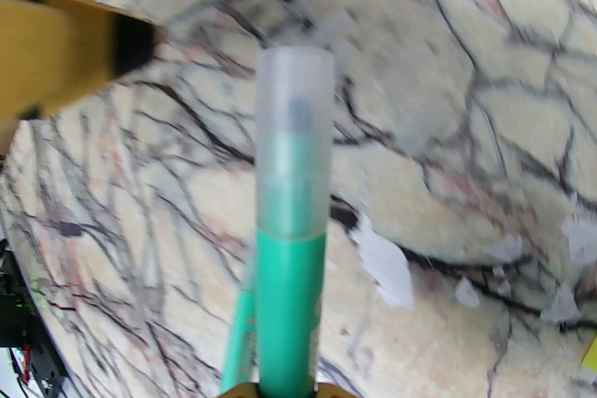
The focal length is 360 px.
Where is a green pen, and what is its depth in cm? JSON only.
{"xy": [295, 78], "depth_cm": 6.0}
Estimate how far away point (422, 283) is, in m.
0.166
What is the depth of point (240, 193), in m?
0.219
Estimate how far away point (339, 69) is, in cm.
20.7
